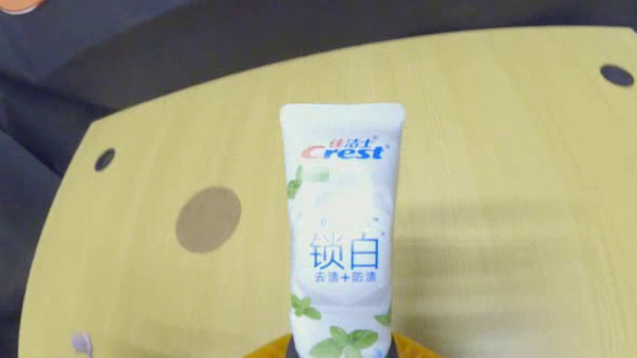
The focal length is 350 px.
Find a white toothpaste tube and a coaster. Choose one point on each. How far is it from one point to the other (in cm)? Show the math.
White toothpaste tube: pixel (339, 246), depth: about 11.4 cm
Coaster: pixel (209, 219), depth: about 41.7 cm
Offset in the image plane: about 16.4 cm
Depth offset = 41.7 - 11.4 = 30.3 cm
Distance = sqrt(offset in the image plane^2 + depth offset^2) = sqrt(16.4^2 + 30.3^2) = 34.5 cm
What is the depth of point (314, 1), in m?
0.474
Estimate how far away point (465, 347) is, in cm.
26.4
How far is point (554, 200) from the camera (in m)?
0.322
